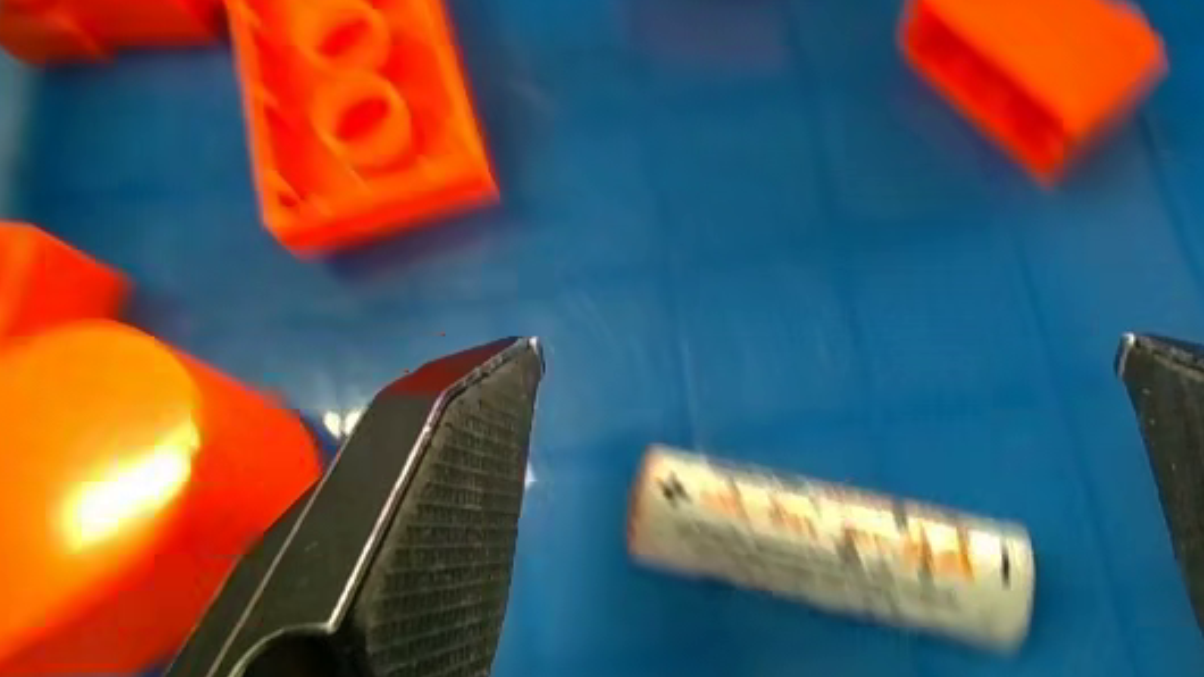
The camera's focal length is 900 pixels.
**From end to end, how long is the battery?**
2.1 inches

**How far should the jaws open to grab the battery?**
0.6 inches

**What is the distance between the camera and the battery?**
4.5 inches

